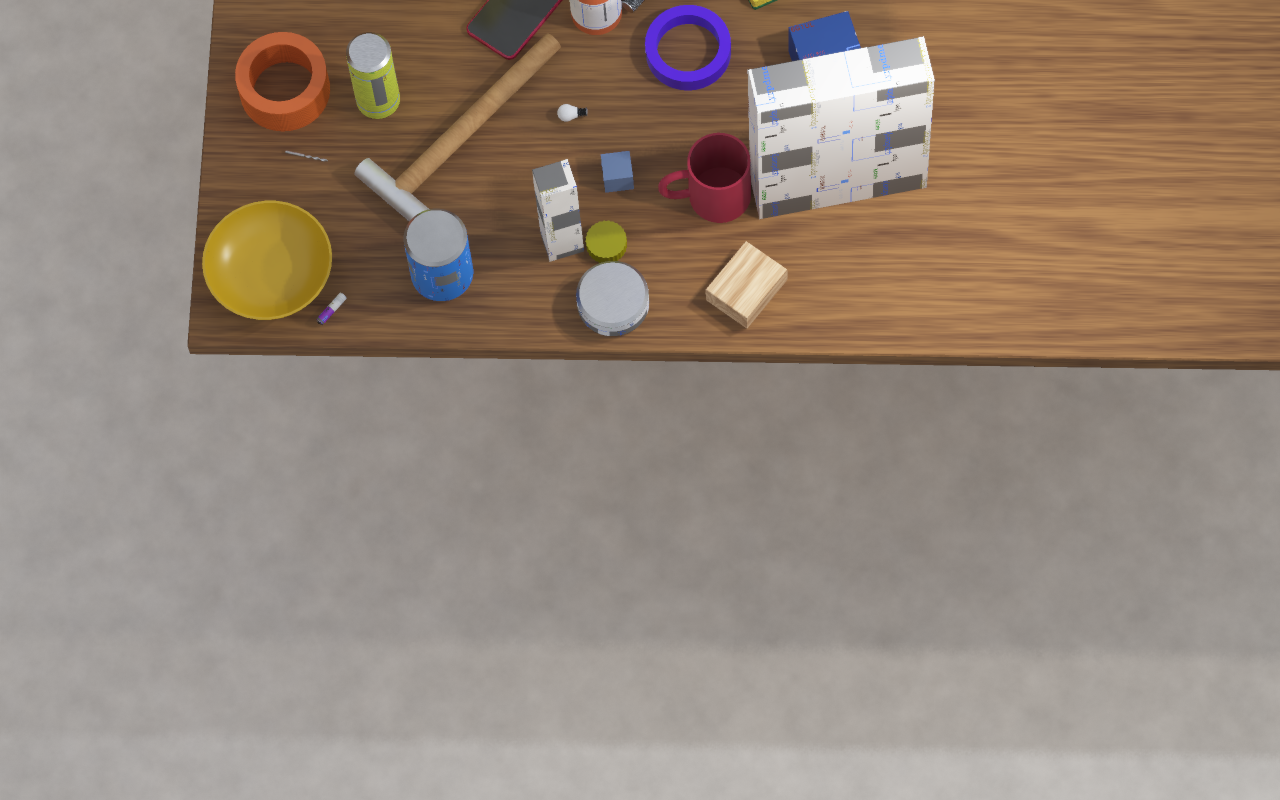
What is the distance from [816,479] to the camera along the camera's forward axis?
18.382 feet

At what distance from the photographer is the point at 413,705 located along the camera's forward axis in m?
5.504

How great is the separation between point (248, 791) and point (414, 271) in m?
0.922

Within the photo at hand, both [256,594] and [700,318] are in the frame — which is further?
[256,594]

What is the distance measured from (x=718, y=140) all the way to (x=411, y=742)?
40.36 inches

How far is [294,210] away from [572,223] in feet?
1.117

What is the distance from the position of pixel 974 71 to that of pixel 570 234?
53.8cm

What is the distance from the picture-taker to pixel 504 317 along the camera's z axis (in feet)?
16.150

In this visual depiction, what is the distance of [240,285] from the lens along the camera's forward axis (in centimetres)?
494.5

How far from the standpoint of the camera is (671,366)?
18.605ft

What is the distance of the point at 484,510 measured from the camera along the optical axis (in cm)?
560.2

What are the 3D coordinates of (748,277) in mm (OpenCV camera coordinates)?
(127, -143, 4895)

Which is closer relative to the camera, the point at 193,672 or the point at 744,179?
the point at 744,179

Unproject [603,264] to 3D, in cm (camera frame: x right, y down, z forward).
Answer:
(-4.3, -15.9, 490.5)

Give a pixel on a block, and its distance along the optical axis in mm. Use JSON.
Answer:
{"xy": [617, 171], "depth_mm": 4950}

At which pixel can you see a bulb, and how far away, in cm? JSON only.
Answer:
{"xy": [570, 112], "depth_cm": 499.9}

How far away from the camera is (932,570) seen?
554.9 cm

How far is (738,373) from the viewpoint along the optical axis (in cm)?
566.4

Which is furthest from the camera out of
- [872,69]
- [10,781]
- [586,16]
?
[10,781]
